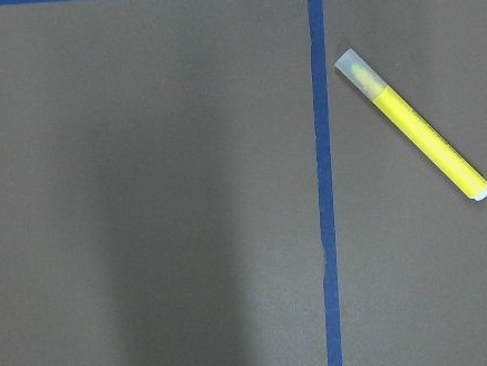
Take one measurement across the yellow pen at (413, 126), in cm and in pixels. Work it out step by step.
Physical size ≈ 13.3 cm
Opposite edges: (341, 56), (485, 196)
Apparent size = √((485 − 341)² + (196 − 56)²) = 201 px
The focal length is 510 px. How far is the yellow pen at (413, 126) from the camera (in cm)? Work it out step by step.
Distance from the camera = focal length × physical size / apparent size = 510 × 13.3 / 201 = 33.7 cm
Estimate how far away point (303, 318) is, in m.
0.358
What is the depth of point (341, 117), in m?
0.352
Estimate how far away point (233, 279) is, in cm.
35.7
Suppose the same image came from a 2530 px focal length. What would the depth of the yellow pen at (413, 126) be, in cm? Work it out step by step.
Distance from the camera = focal length × physical size / apparent size = 2530 × 13.3 / 201 = 167.4 cm
